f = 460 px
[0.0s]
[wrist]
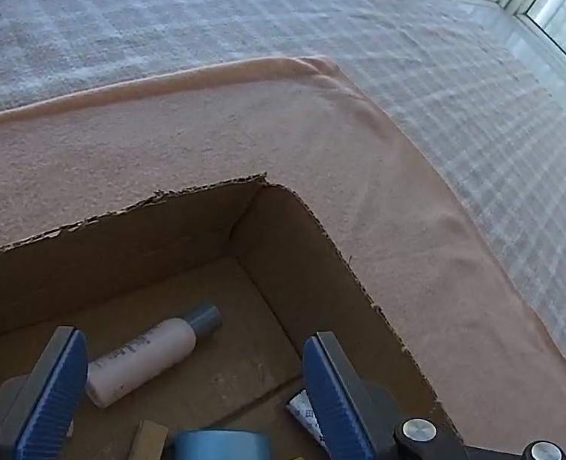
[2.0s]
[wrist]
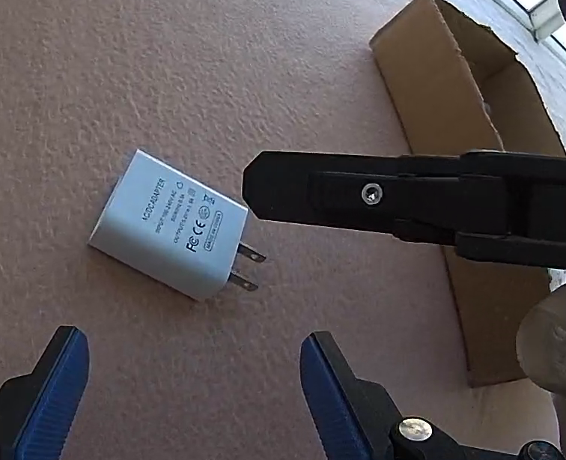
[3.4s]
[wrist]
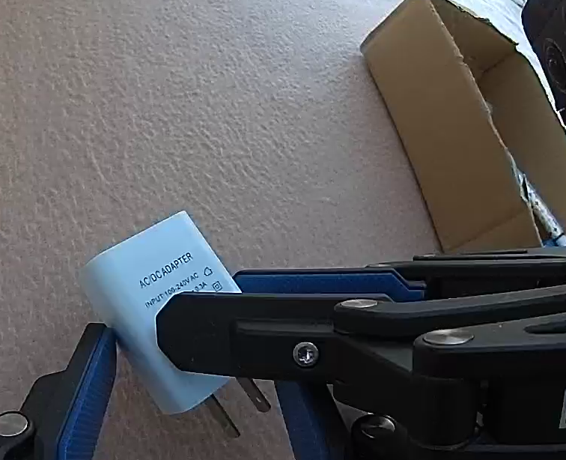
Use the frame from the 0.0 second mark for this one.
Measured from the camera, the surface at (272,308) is 249 millimetres away.
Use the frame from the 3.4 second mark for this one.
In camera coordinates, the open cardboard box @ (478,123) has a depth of 227 millimetres.
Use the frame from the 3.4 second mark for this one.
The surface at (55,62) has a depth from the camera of 164 millimetres.
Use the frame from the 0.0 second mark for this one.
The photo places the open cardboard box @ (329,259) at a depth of 217 millimetres.
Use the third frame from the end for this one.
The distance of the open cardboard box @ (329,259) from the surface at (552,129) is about 697 millimetres.
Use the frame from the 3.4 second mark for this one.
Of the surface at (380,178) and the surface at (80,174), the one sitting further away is the surface at (380,178).
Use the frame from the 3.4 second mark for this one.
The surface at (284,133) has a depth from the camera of 221 millimetres.
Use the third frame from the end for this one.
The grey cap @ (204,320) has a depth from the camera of 211 millimetres.
